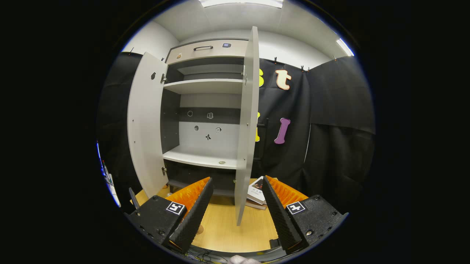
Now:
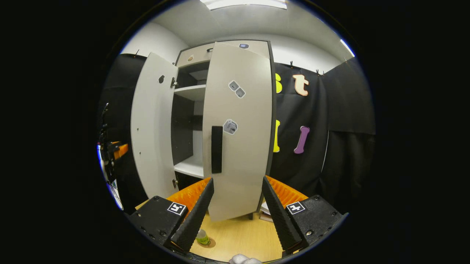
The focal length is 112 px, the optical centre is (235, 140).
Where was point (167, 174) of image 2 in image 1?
[157, 162]
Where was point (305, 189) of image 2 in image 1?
[289, 178]
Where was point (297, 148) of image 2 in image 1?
[278, 139]
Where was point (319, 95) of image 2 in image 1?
[302, 90]
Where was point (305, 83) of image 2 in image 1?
[287, 78]
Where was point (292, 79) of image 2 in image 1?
[274, 74]
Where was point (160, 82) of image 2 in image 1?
[152, 78]
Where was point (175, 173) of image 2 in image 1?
[164, 161]
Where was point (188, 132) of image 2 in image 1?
[175, 123]
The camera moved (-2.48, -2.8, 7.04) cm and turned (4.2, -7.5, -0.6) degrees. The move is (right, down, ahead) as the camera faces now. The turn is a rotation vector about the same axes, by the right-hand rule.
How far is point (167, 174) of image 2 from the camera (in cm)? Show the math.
Match in image 1: (157, 162)
Lens distortion: too large to triangulate
Estimated depth ≈ 48.7 cm
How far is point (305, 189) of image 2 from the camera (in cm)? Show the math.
Match in image 1: (289, 178)
Lens distortion: too large to triangulate
Estimated depth ≈ 99.1 cm
